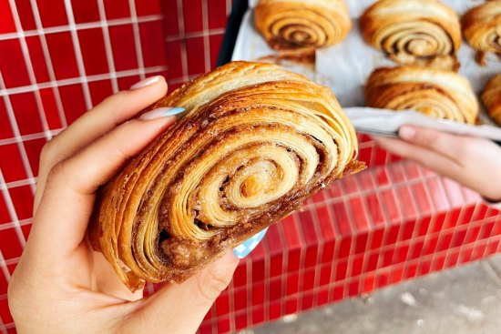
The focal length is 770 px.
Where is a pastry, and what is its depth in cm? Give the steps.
Position in the image: (220, 171)
Edges: (103, 253), (330, 92)
Size in pixels = sqrt((330 - 103)^2 + (253 - 92)^2) = 278 px
Physical size ≈ 10.5 cm
Depth = focal length * physical size / size in pixels = 770 * 10.5 / 278 = 29.1 cm
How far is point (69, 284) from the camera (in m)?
0.311
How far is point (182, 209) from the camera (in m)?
0.287
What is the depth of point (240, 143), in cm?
27.9
